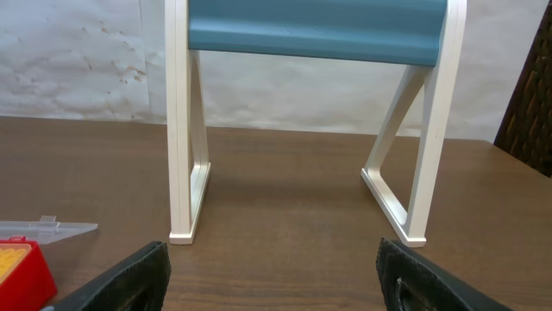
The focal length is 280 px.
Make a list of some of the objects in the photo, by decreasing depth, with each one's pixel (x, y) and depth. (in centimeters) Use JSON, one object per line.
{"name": "brown woven chair", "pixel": [524, 132], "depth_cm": 71.3}
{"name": "clear plastic lid", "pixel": [47, 231], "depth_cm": 32.5}

